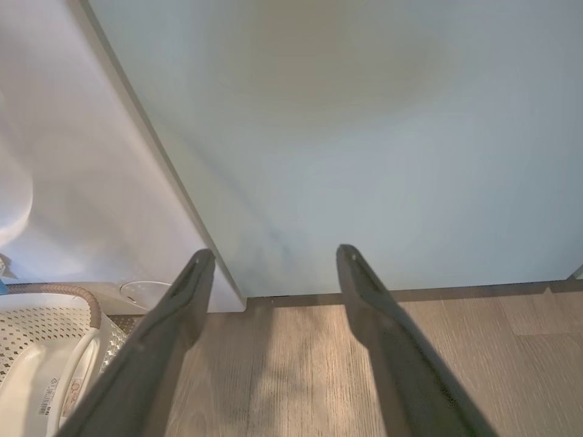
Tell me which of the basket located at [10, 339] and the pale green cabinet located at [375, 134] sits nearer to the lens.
Closer: the pale green cabinet
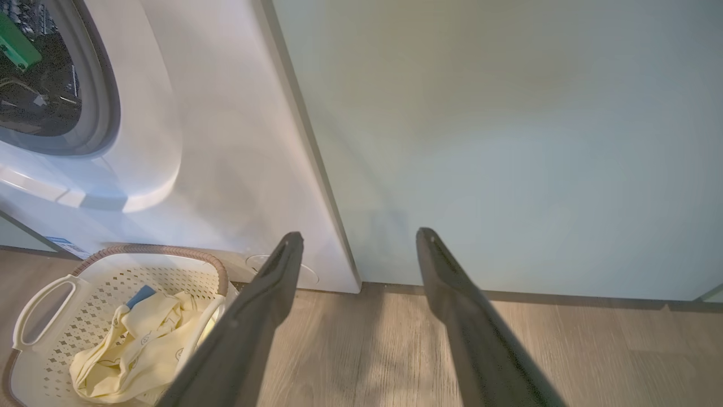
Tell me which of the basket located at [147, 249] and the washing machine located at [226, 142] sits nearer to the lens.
Closer: the washing machine
